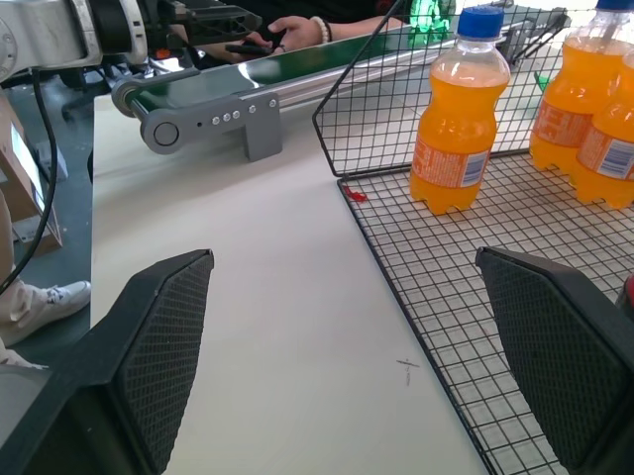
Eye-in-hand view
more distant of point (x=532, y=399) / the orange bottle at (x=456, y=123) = orange bottle at (x=456, y=123)
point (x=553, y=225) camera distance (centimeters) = 32.9
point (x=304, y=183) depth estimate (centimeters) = 38.7
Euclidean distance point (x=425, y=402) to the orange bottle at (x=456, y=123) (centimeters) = 19.6
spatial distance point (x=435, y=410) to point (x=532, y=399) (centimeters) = 15.2
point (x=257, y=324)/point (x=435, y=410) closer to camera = point (x=435, y=410)
